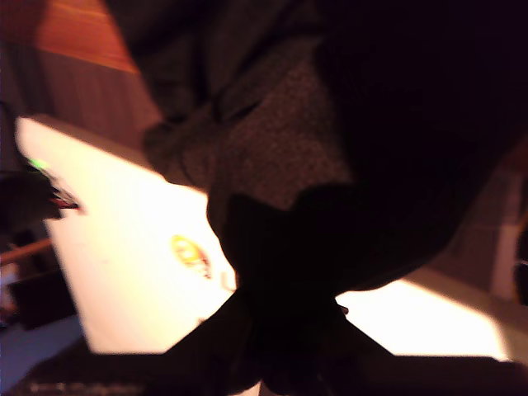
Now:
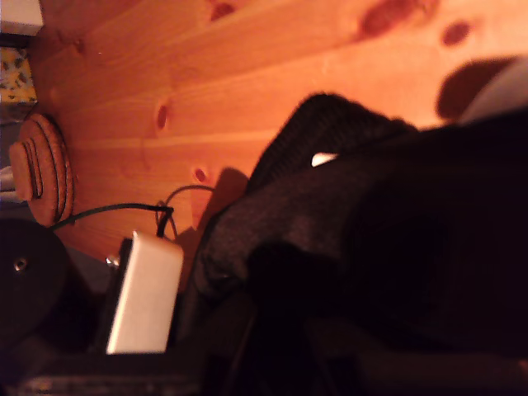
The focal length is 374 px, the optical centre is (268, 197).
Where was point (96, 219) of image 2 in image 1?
out of view
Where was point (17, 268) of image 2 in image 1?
out of view
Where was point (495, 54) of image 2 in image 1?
out of view
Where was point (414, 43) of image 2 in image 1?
out of view
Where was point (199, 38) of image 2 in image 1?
out of view
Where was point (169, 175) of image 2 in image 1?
out of view
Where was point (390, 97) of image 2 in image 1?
out of view
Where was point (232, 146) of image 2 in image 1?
out of view
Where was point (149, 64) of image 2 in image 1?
out of view
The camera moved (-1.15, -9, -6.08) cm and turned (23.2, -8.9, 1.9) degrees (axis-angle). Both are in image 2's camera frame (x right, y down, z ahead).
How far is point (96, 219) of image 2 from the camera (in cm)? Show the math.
Same point in image 1: out of view, so can't triangulate
Estimated depth ≈ 59.6 cm
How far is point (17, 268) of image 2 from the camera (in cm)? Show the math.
Same point in image 1: out of view, so can't triangulate
Estimated depth ≈ 16.6 cm
